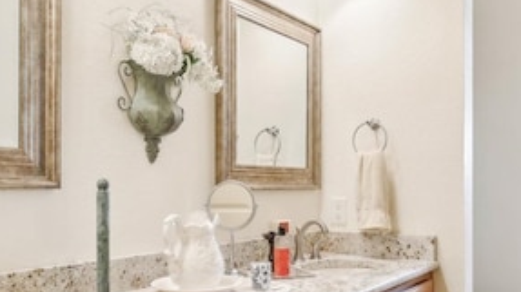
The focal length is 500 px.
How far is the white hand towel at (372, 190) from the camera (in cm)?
214.3
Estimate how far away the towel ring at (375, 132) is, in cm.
224.4
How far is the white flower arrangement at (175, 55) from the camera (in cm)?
149.7
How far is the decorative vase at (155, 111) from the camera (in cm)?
152.9
